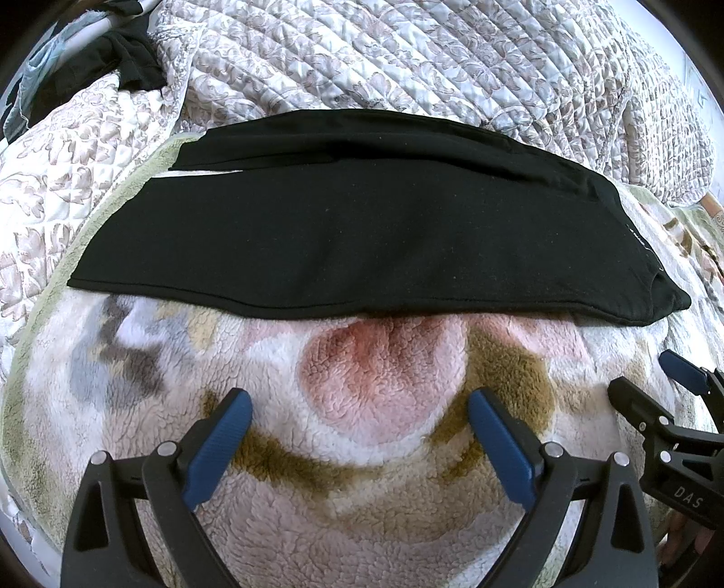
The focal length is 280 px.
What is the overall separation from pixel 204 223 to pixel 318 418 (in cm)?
15.9

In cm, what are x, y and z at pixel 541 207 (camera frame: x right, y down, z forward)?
(17.3, -9.7, 20.8)

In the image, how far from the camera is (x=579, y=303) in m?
0.124

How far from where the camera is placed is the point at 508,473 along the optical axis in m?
0.065

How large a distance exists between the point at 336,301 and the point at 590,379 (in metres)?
0.149

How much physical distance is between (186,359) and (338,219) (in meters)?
0.127

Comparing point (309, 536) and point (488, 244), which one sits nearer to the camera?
point (309, 536)

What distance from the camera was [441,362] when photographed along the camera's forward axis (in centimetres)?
11.9

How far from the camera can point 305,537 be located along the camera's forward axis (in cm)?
7.3

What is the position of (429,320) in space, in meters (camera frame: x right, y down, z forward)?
(0.035, 0.005, 0.134)

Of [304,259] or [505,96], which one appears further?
[505,96]

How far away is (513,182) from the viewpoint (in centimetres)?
23.6

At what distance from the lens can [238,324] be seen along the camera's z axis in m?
0.139

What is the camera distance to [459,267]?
0.147m

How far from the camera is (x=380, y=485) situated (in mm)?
89

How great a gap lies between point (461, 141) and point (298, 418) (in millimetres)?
331

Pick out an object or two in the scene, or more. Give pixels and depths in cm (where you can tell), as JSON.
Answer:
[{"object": "fleecy patterned blanket", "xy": [371, 498], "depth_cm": 8.5}, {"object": "quilted floral coverlet", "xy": [407, 59]}]

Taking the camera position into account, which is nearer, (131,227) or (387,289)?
(387,289)
